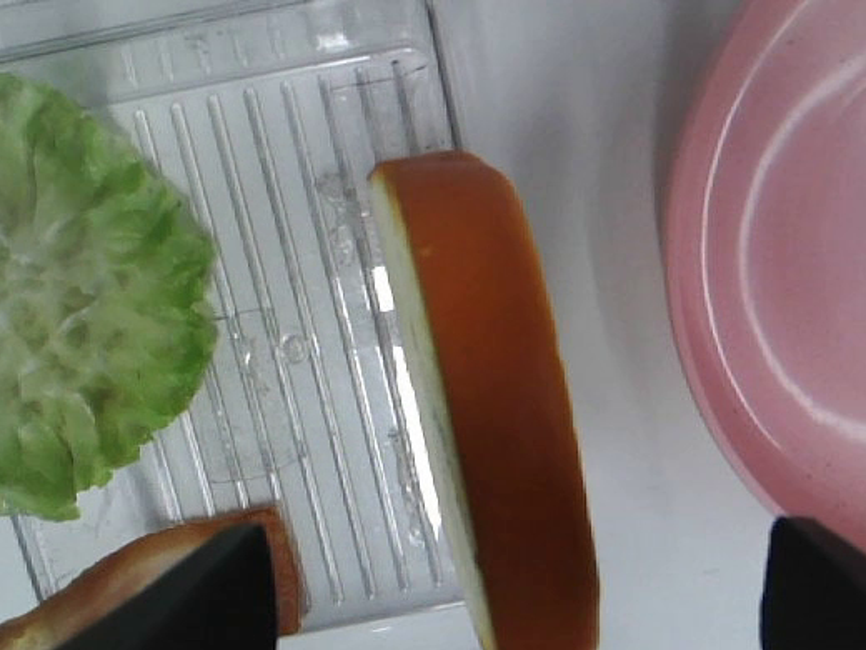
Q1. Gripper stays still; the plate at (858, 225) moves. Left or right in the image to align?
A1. Left

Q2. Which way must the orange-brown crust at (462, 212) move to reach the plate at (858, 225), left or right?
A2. Right

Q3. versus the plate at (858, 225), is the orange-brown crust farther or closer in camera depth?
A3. Closer

